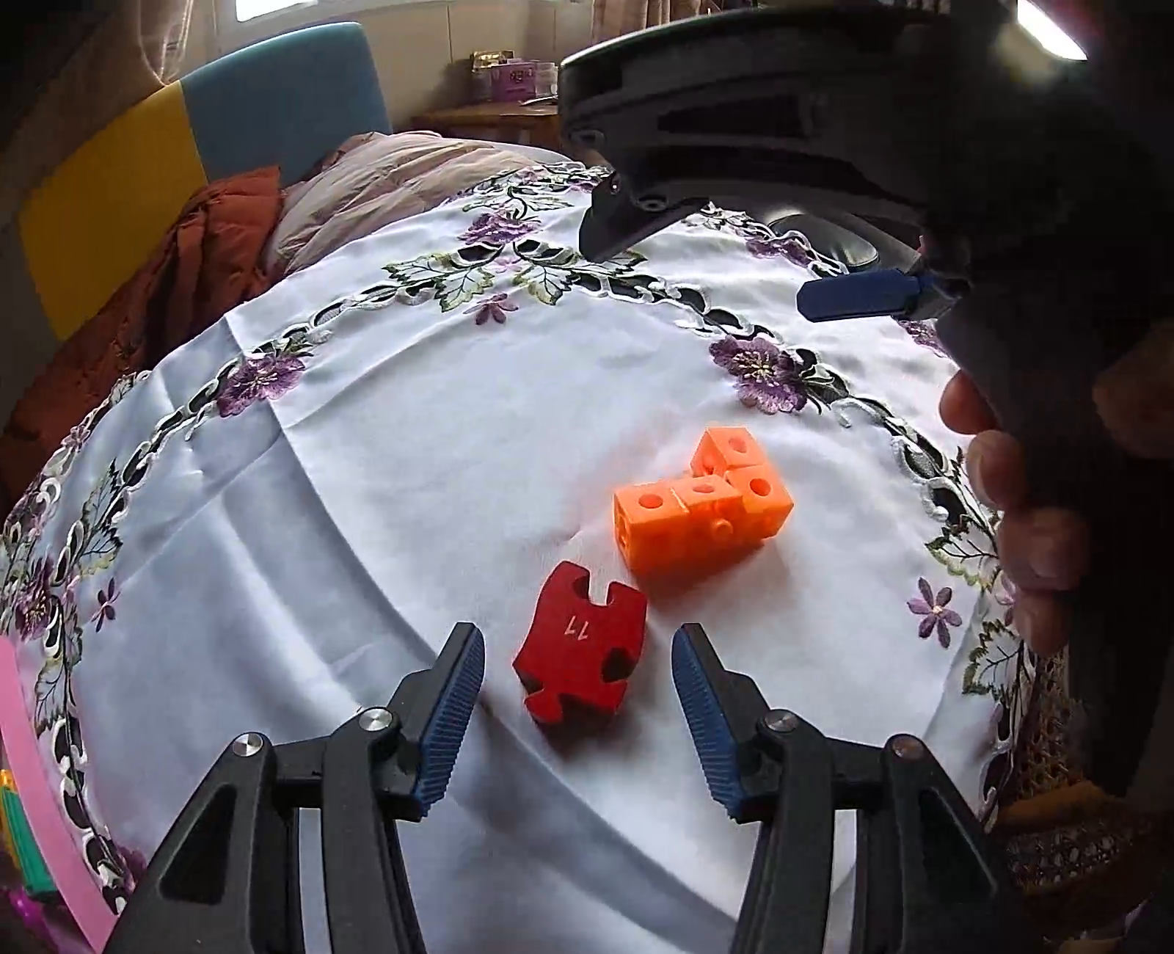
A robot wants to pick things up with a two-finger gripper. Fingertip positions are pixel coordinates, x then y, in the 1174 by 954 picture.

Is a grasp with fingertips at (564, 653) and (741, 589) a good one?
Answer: No

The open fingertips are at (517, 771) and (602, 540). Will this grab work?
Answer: No

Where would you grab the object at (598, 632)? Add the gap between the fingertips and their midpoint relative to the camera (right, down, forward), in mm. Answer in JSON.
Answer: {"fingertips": [[496, 625], [671, 680]], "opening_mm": 55, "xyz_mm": [1, 41, 127]}

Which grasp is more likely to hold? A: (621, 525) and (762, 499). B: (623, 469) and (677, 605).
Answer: B

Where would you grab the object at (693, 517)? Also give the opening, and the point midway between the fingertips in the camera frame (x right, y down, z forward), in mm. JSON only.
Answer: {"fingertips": [[664, 434], [723, 585]], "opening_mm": 65, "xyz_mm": [40, -4, 154]}

